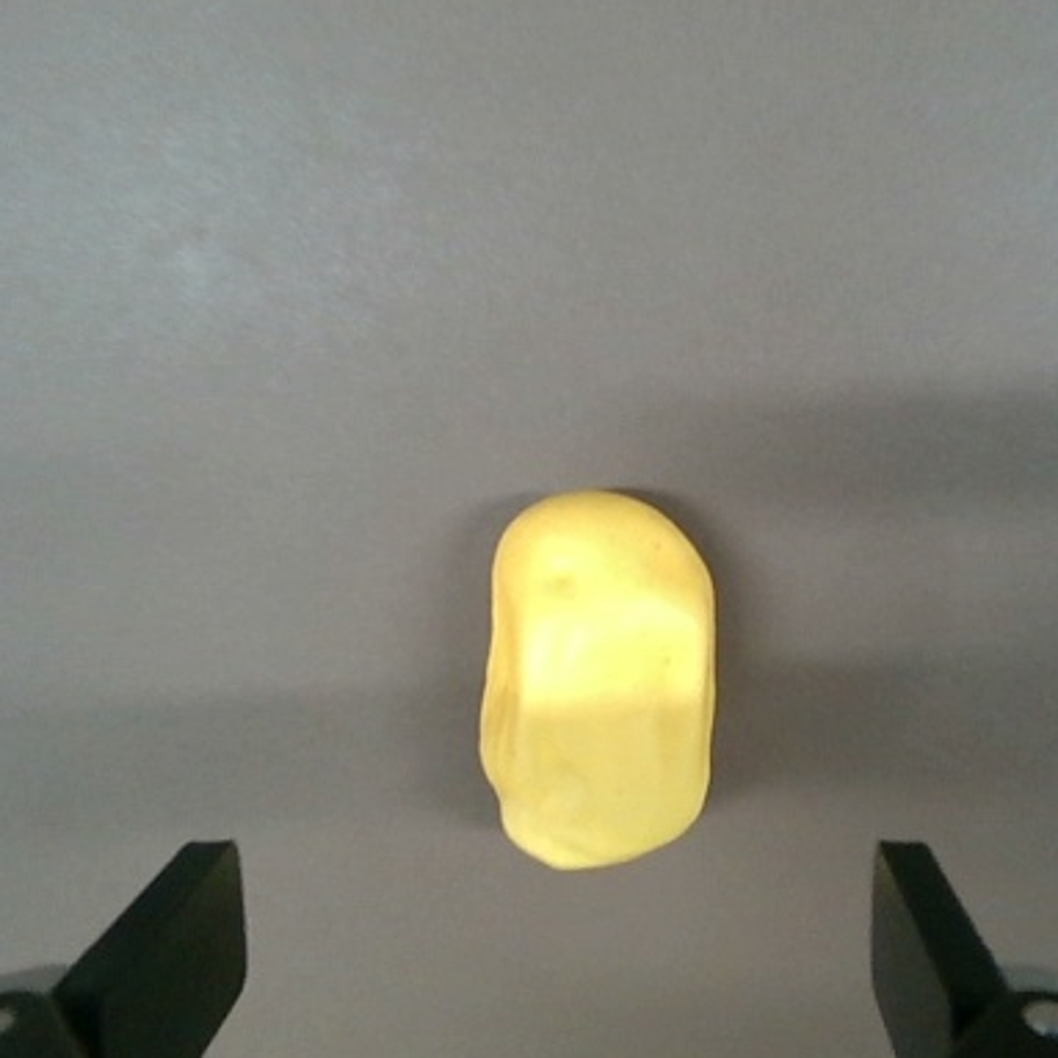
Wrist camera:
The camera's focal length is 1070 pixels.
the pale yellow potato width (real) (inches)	2.0
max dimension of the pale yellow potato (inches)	3.3
